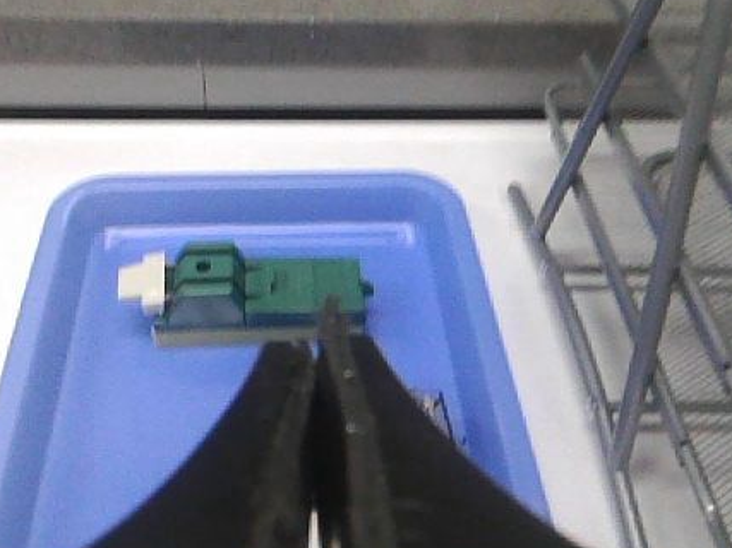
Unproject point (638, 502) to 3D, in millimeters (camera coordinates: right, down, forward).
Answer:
(136, 113, 445)

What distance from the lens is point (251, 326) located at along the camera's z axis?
1.545ft

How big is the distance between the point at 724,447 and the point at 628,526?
0.256 feet

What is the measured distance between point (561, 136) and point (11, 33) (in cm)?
37.6

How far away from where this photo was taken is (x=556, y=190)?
0.501m

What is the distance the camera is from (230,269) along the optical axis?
0.462 meters

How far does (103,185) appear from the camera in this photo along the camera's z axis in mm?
526

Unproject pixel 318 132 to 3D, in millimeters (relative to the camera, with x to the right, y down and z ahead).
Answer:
(-36, -107, 626)

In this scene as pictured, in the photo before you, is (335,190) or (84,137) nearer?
(335,190)

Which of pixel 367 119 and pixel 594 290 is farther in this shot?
pixel 367 119

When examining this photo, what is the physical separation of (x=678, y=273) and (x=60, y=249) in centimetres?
33.8

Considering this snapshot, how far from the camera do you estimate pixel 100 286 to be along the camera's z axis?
0.507 meters

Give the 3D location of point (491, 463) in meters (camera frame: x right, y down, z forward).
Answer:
(0.061, 0.093, 0.431)

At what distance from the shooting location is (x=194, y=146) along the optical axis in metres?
0.606

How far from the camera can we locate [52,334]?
463mm

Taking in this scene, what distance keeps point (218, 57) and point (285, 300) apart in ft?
0.704

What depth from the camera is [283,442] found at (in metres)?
0.090

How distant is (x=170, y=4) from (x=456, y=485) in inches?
21.78

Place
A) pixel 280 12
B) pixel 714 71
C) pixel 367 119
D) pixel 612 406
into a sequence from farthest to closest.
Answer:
pixel 367 119 > pixel 280 12 > pixel 612 406 > pixel 714 71

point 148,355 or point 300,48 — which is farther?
point 300,48

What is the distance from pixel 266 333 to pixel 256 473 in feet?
1.306

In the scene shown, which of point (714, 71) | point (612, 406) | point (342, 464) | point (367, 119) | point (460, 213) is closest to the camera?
point (342, 464)

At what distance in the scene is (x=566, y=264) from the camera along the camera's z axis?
0.529 metres
